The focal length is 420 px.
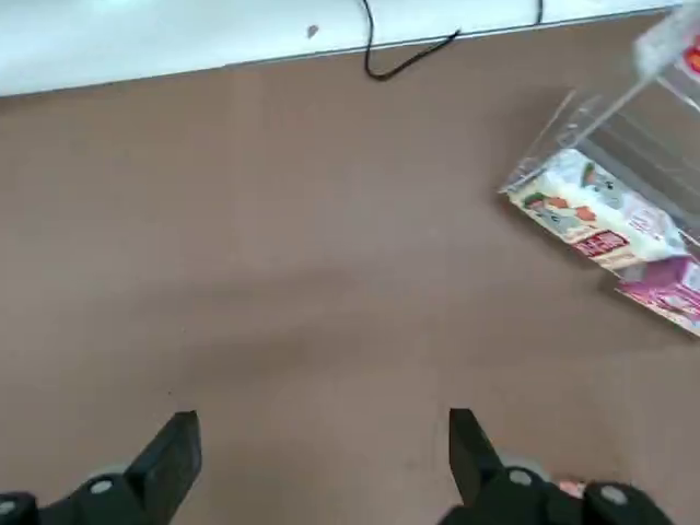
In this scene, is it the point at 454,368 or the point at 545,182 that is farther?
the point at 454,368

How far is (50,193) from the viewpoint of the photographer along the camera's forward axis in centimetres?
54.3

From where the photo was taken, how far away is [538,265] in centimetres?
53.0

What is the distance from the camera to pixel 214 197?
537 millimetres

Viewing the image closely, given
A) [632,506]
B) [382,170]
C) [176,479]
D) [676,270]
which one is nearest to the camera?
[632,506]

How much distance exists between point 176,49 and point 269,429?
19.59 inches

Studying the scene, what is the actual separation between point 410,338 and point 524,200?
0.698ft

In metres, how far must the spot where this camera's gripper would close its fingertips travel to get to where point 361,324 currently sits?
0.382

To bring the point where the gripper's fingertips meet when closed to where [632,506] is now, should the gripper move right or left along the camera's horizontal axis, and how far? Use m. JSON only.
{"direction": "right", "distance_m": 0.066}

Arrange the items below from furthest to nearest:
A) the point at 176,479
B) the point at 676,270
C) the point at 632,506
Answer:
the point at 676,270 > the point at 176,479 > the point at 632,506

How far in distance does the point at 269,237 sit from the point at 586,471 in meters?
0.501

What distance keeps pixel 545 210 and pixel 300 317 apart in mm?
313

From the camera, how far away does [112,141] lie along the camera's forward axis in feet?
1.768

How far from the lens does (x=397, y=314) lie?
21.06 inches

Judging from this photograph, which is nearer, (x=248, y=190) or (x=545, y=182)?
(x=545, y=182)

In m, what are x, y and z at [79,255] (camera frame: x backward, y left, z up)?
(-0.543, 0.352, 0.012)

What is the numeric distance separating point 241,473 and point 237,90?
1.610 ft

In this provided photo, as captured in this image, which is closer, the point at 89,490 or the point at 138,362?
the point at 89,490

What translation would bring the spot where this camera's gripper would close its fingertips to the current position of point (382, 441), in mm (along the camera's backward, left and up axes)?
(-384, -48, -172)

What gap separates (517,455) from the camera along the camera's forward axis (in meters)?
0.536

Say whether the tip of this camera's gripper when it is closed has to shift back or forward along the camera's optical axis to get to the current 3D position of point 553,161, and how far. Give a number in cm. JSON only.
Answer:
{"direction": "forward", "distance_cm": 25.9}

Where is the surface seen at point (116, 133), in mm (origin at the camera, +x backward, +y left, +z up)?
(-539, 301, 167)

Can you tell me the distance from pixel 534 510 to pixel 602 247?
1.459 feet

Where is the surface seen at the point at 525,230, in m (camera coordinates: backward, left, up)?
(-0.529, -0.218, 0.043)

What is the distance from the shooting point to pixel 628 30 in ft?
1.715

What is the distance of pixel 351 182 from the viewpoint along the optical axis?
1.747ft

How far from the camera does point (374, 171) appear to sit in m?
0.531
